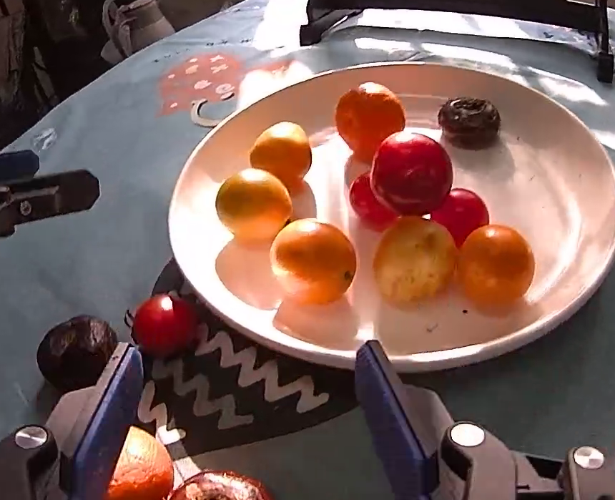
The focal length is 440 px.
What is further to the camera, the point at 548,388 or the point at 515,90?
the point at 515,90

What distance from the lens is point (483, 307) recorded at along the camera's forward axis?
0.187m

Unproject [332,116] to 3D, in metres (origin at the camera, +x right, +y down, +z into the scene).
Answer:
(0.020, -0.099, 0.319)

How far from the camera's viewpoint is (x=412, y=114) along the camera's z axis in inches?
12.08

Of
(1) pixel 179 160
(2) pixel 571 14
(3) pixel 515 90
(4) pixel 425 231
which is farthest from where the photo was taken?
(2) pixel 571 14

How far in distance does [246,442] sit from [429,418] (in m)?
0.108

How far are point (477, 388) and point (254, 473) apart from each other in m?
0.097

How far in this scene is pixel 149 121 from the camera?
39.2 cm

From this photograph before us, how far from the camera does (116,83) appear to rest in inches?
18.58

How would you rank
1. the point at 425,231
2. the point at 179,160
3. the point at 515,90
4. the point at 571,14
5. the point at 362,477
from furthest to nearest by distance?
1. the point at 571,14
2. the point at 179,160
3. the point at 515,90
4. the point at 425,231
5. the point at 362,477

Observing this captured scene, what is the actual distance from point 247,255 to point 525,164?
0.182 meters

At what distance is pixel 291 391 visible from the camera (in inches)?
7.31

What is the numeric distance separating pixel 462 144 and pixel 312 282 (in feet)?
0.525

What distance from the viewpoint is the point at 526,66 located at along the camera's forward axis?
1.182 ft

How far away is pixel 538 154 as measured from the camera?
0.832 ft

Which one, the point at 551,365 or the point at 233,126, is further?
the point at 233,126

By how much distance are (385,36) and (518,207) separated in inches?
12.17

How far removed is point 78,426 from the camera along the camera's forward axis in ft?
0.255

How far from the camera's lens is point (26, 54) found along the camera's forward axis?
1.533 metres

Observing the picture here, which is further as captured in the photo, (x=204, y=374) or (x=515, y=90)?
(x=515, y=90)

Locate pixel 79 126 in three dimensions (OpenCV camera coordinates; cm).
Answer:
(-24.3, -13.5, 41.7)

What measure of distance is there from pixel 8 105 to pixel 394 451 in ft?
7.141

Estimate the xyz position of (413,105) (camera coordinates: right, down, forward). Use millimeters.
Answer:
(81, -106, 310)
